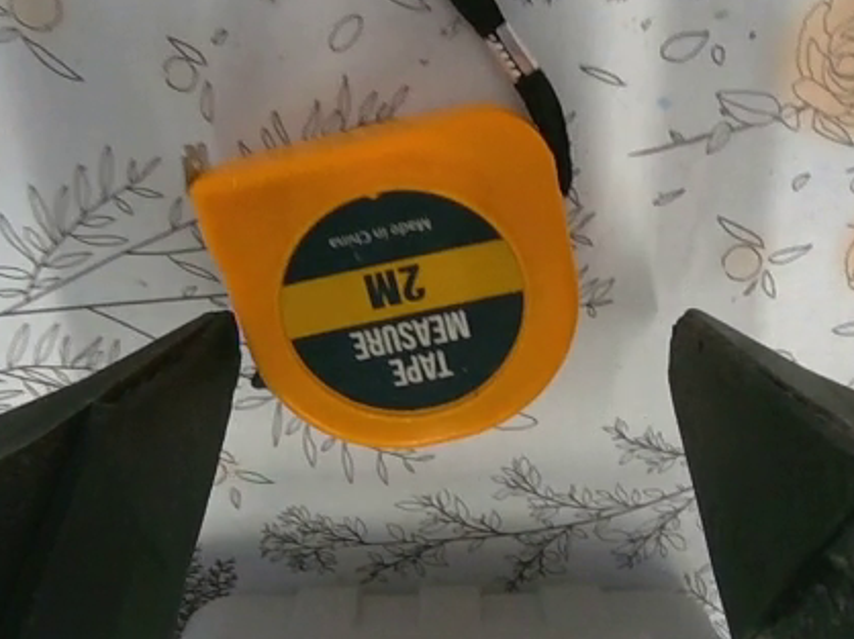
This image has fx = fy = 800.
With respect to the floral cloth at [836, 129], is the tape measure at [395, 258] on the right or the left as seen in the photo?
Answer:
Left
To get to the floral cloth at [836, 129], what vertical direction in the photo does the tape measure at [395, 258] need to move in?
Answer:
Up
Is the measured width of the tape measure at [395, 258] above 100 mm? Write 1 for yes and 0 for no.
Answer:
0
